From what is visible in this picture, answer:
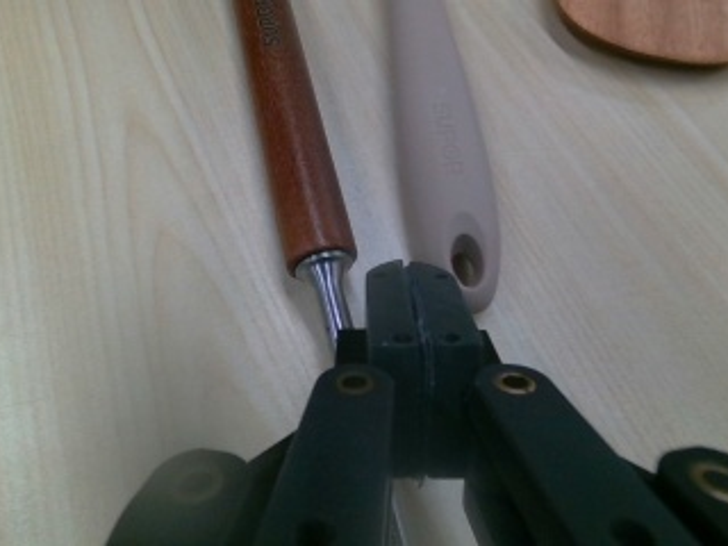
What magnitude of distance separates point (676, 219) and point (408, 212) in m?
0.07

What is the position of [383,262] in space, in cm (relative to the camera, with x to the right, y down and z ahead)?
(0.5, -0.3, 13.0)

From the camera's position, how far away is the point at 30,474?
0.11m

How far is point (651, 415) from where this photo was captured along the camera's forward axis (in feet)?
0.38

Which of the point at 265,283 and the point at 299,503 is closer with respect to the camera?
the point at 299,503

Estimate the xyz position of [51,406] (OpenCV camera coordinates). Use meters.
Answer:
(-0.073, 0.031, 0.114)

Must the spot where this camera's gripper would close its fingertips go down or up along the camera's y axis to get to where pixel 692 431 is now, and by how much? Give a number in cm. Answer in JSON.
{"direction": "down", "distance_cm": 2.9}

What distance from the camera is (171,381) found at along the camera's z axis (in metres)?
0.12

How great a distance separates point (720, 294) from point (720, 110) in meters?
0.07

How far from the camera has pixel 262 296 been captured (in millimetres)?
126

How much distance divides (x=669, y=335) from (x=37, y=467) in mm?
153

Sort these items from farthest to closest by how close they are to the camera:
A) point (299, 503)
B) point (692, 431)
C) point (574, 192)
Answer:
point (574, 192) > point (692, 431) > point (299, 503)

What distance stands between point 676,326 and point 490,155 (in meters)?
0.07

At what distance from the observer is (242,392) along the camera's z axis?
116 millimetres

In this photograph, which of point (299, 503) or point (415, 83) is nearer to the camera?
point (299, 503)

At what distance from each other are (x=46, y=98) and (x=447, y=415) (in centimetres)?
15.2

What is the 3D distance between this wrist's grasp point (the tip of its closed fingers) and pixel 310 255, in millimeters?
27

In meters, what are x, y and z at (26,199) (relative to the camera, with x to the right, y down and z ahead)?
(-0.094, -0.021, 0.136)

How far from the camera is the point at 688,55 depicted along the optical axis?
0.15m

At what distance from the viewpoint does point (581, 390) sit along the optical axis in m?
0.12

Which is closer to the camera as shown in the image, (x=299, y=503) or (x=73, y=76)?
(x=299, y=503)

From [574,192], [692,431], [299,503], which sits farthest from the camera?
[574,192]

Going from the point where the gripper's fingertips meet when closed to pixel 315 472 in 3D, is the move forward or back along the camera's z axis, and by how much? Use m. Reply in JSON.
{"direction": "back", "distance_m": 0.057}

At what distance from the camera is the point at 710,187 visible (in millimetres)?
142

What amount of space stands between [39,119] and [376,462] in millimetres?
150

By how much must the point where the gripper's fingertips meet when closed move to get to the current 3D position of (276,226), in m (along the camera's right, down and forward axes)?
(-0.032, -0.021, 0.021)

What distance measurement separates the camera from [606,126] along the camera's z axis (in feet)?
0.49
